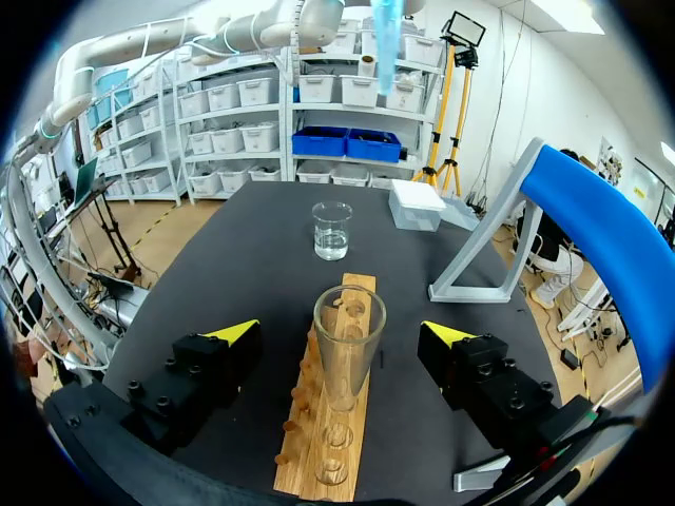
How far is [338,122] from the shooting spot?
197.4cm

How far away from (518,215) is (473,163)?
873 mm

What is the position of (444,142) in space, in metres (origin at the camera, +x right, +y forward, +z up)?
(1.036, 1.909, 1.047)

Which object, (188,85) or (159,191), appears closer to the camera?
(188,85)

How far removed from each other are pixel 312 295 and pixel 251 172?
1899 mm

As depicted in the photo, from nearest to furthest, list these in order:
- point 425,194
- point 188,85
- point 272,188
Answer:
point 425,194 < point 272,188 < point 188,85

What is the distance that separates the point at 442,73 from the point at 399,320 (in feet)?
5.699

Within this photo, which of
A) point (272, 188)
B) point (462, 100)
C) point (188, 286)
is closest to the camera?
point (188, 286)

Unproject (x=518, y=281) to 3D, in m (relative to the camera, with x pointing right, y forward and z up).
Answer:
(1.403, 1.345, -0.284)

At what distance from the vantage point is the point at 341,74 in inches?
61.97

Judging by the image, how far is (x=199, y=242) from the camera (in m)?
0.397

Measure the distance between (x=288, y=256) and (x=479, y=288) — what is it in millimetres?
338

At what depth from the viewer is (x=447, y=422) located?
0.172m

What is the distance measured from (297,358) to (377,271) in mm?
194

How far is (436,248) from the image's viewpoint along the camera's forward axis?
16.81 inches

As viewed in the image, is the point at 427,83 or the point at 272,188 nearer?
the point at 272,188

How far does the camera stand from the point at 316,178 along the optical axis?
186.9cm

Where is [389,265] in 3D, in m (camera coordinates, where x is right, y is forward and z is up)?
(0.083, 0.382, -0.033)

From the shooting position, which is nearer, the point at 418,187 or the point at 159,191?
the point at 418,187

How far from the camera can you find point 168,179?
2.168m

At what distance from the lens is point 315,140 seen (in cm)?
157.1

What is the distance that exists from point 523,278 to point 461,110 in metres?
1.524

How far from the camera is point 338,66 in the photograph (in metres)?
1.528
